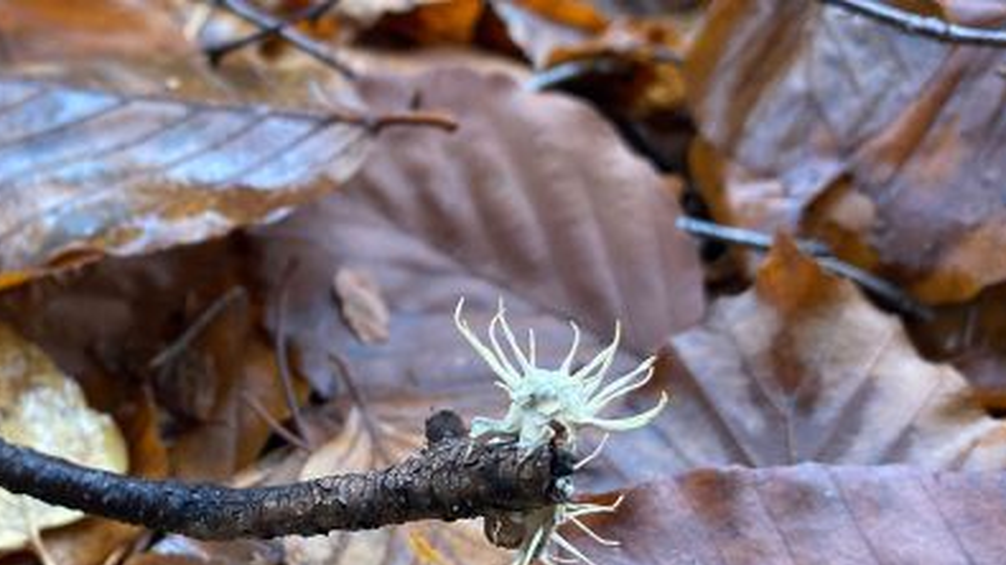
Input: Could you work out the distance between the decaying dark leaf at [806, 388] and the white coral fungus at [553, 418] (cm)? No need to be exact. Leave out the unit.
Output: 7
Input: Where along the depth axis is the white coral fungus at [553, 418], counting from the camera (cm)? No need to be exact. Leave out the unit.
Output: 17
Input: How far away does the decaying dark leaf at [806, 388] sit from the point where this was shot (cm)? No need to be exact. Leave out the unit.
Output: 23
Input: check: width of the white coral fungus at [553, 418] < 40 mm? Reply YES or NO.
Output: YES.
